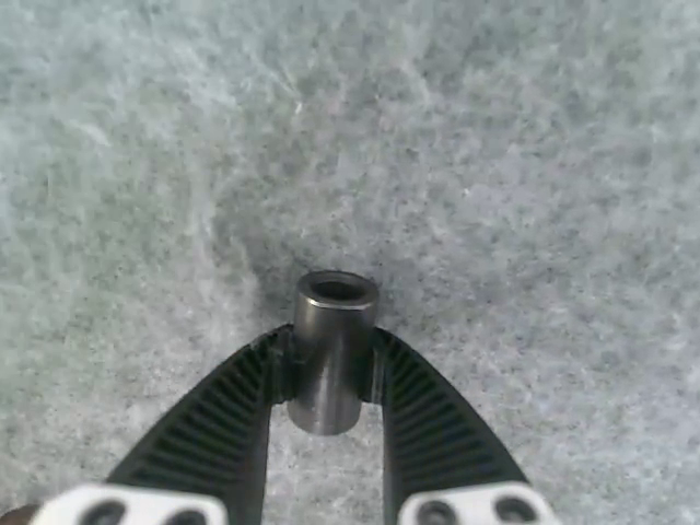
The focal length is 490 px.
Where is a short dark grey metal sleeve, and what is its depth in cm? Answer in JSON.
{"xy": [336, 301], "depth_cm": 10.8}
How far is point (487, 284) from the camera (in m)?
0.12
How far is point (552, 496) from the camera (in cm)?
14.0
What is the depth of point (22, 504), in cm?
15.4
